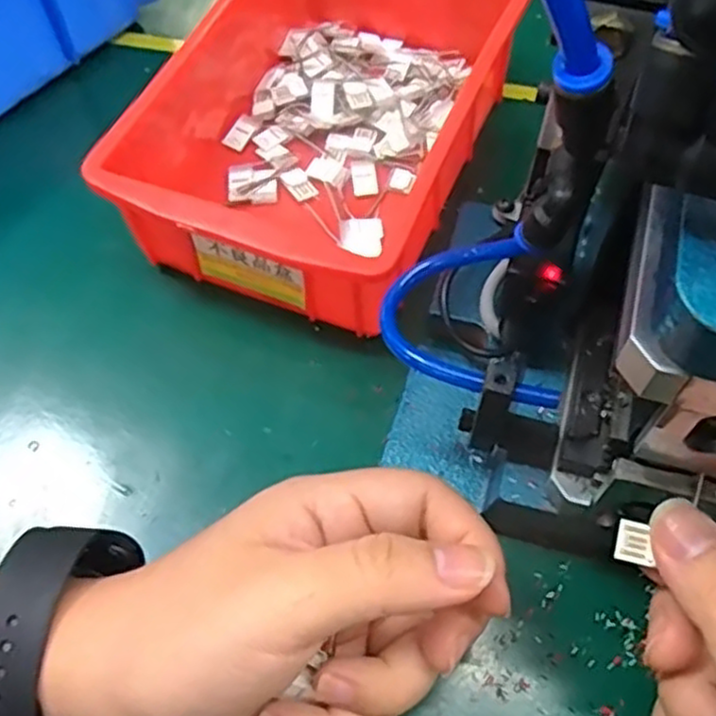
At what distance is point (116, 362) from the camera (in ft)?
1.050

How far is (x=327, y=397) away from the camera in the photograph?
31.2 cm

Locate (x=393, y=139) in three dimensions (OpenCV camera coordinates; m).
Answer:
(0.019, -0.110, 0.368)

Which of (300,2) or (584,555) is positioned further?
(300,2)

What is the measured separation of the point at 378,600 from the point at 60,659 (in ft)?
0.302

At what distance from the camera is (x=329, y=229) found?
34.6 centimetres

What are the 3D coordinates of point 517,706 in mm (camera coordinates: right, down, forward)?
(57, 124, 248)

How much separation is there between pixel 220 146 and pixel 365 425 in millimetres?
168

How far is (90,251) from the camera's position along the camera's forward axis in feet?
1.152

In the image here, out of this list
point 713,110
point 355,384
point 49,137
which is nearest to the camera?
point 713,110

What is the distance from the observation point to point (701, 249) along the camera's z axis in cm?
12.9

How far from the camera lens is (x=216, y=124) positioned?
0.374 meters

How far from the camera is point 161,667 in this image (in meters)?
0.194

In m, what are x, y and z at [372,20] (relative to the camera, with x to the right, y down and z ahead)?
(0.009, -0.187, 0.411)

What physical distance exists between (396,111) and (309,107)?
0.044 meters

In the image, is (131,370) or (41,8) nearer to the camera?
(131,370)

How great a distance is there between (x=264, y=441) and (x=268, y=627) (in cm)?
12.2

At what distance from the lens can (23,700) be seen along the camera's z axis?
8.10 inches

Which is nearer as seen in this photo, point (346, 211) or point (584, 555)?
point (584, 555)

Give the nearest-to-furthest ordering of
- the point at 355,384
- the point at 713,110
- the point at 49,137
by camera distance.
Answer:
the point at 713,110 < the point at 355,384 < the point at 49,137

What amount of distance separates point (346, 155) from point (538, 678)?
0.840 ft

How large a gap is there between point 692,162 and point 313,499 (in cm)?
14.4

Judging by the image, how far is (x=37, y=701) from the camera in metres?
0.205
